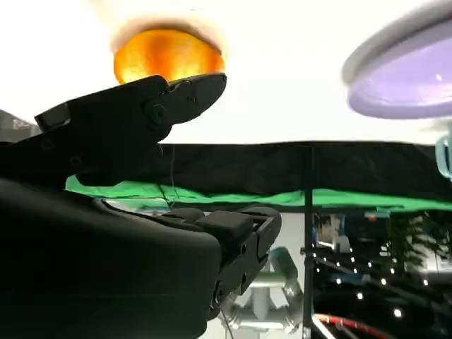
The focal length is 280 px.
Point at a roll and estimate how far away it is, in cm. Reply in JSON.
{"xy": [169, 54], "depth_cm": 22.7}
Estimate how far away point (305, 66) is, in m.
0.28
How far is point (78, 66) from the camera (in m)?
0.29
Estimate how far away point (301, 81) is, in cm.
31.5
